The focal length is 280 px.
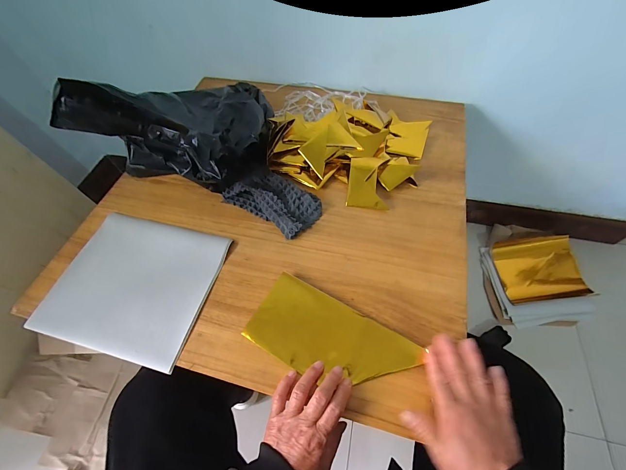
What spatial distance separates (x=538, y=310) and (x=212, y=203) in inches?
36.97

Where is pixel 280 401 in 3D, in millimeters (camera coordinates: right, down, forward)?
(-40, 203, 346)

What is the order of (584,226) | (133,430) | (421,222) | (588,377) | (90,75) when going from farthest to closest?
(90,75) > (584,226) > (588,377) > (421,222) > (133,430)

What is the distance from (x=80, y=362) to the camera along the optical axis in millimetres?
825

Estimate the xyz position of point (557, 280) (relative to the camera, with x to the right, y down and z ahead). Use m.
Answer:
(0.745, 0.138, 0.862)

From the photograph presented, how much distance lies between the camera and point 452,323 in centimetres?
39.2

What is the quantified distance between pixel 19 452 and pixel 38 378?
0.647ft

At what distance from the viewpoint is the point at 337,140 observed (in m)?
0.52

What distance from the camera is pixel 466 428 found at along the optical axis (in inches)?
11.30

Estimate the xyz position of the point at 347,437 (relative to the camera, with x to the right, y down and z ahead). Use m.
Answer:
(0.086, 0.503, 0.701)

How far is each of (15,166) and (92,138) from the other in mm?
350

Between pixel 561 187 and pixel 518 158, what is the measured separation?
0.15 metres

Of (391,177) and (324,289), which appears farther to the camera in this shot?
(391,177)

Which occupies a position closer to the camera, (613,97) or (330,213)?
(330,213)

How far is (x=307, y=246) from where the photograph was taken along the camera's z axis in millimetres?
471

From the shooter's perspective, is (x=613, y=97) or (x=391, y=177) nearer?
(x=391, y=177)

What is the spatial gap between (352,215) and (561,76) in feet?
2.21

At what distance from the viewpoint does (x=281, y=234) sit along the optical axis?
1.589 ft

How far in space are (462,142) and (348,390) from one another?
0.51m

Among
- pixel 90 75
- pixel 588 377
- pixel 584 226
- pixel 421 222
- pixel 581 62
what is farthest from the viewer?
pixel 90 75

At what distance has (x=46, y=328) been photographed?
41.0 centimetres

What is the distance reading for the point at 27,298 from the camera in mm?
441

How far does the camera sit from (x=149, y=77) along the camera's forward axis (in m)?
1.11
